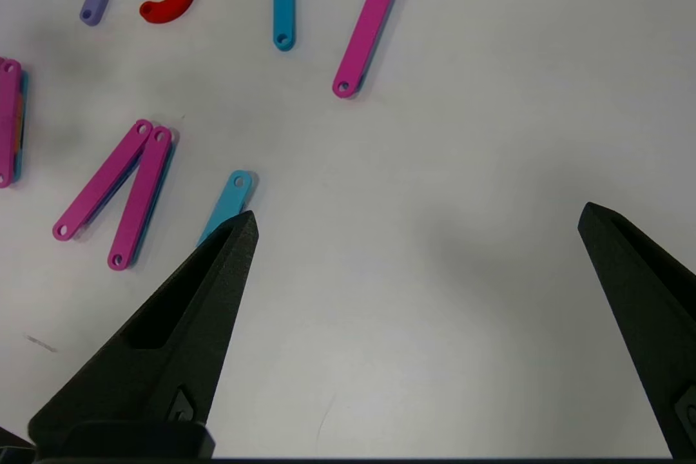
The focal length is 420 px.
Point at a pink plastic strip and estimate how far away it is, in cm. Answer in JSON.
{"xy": [118, 163], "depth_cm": 36.6}
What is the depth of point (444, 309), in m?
0.31
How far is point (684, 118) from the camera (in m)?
0.31
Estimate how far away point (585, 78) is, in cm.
32.8
